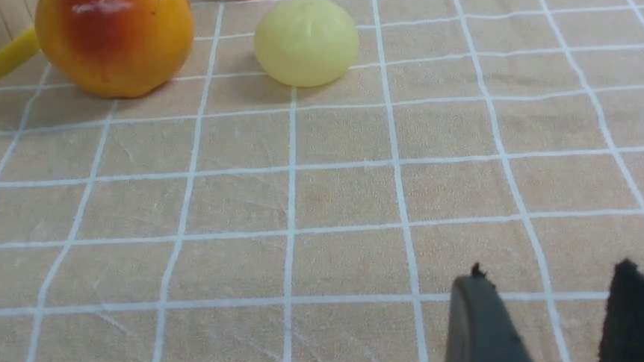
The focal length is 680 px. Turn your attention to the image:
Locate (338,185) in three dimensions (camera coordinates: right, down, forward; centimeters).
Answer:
(0.7, 0.2, 30.1)

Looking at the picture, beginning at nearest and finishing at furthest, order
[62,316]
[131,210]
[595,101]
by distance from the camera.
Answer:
[62,316], [131,210], [595,101]

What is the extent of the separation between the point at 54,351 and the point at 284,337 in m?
0.086

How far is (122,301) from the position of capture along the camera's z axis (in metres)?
0.263

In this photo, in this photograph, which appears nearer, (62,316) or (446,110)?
(62,316)

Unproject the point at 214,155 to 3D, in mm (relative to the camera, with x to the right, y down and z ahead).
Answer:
(-51, -12, 320)

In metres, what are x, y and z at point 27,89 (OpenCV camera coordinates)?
(-0.165, -0.051, 0.370)

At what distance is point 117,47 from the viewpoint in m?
0.323

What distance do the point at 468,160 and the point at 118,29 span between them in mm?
176

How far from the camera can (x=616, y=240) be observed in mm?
273

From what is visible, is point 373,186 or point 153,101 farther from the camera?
point 153,101

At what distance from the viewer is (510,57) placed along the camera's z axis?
1.203 ft

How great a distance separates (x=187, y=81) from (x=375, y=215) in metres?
0.141

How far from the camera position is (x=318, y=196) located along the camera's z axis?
11.71 inches

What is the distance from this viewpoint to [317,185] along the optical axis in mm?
302

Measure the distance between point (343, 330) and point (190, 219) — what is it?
0.087 meters

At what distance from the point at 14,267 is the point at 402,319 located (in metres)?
0.161

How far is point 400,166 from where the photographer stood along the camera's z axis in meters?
0.308

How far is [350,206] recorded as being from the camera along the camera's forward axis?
0.292m

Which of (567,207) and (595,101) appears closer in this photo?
(567,207)

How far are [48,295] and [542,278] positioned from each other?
0.192 meters

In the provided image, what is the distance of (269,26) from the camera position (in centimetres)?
34.4

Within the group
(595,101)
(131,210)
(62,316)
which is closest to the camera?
(62,316)
